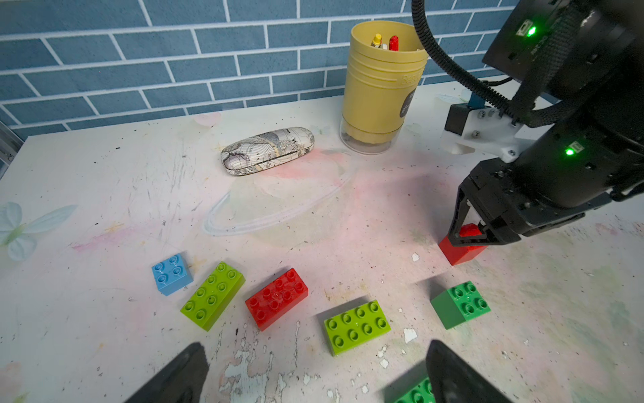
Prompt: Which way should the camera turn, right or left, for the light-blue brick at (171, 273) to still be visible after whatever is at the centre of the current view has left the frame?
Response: left

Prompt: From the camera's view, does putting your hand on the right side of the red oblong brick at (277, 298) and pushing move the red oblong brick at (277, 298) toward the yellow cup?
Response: no

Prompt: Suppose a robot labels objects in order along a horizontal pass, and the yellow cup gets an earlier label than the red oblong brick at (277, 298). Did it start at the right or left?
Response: right

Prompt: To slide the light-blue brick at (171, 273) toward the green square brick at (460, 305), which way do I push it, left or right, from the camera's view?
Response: right

